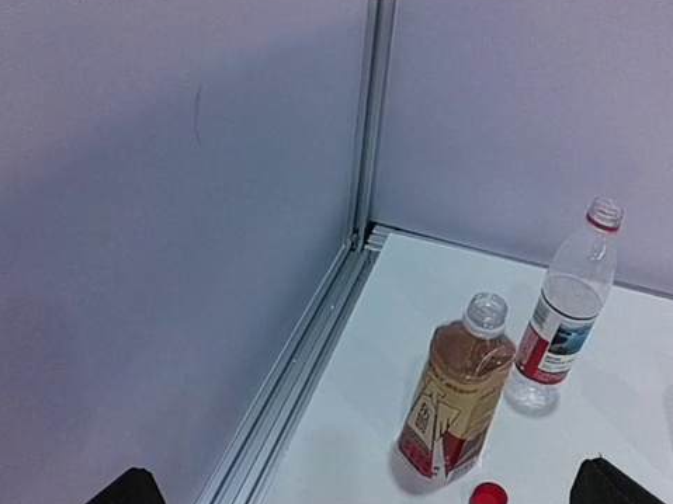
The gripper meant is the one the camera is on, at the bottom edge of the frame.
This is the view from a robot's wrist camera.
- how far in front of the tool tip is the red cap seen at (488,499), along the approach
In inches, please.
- approx. 7.6in
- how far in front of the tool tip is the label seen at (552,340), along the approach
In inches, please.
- approx. 11.7in
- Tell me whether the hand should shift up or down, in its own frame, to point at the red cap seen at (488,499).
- down
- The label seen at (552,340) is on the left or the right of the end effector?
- right
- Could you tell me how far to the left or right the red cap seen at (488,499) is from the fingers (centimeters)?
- 11.1cm right
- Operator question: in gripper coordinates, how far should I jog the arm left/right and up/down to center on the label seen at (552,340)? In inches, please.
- 7.1in right, then 7.2in down
